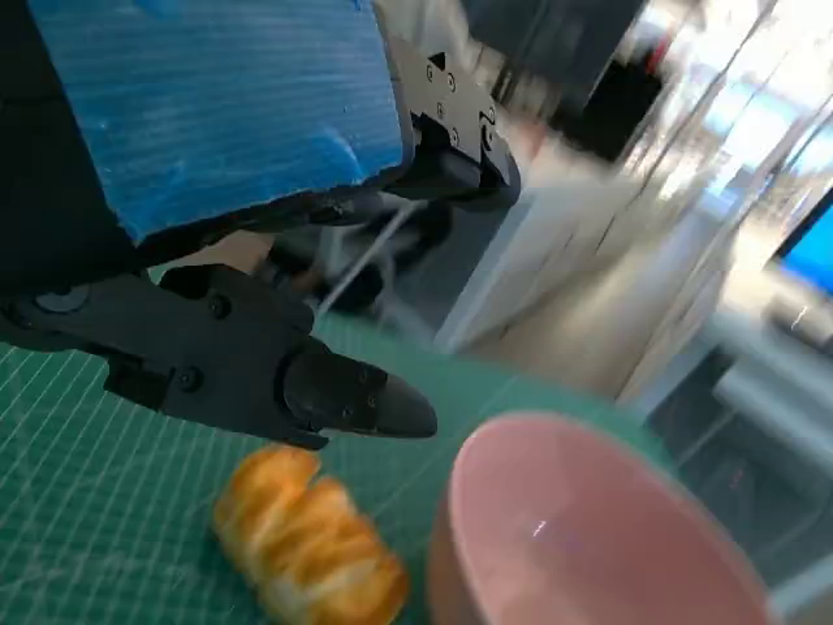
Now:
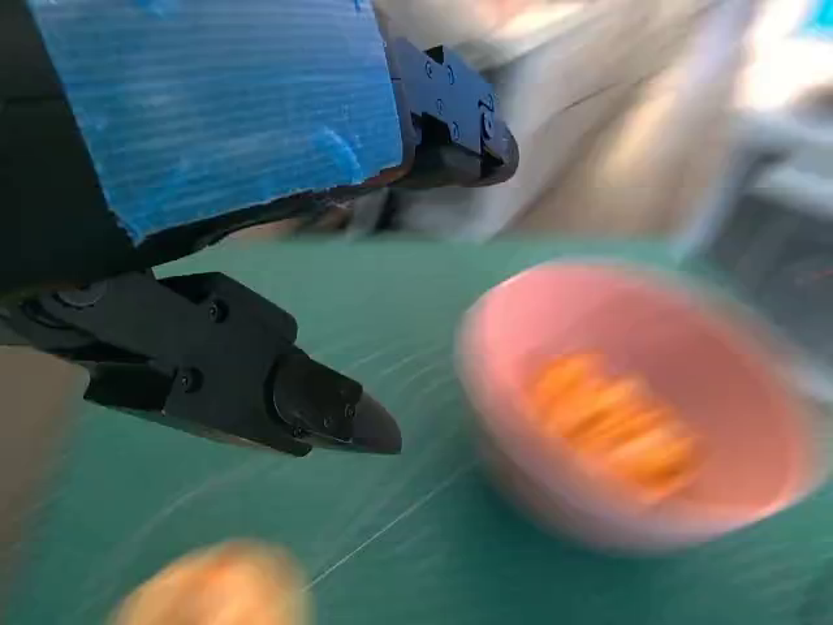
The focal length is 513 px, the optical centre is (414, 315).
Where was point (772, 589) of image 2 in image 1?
out of view
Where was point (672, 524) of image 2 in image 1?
out of view
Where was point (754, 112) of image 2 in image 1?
[716, 314]
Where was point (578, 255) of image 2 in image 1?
[547, 402]
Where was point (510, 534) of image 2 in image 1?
out of view
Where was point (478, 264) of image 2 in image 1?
[447, 382]
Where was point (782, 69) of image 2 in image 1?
[740, 285]
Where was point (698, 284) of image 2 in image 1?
[658, 465]
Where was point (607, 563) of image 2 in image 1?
out of view
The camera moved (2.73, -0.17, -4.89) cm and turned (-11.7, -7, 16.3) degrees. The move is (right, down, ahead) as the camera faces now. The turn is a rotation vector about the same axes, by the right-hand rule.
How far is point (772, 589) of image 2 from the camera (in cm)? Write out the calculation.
Same point in image 1: out of view, so can't triangulate
Estimated depth ≈ 31.1 cm
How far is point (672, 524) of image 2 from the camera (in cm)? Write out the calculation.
Same point in image 1: out of view, so can't triangulate
Estimated depth ≈ 22.8 cm
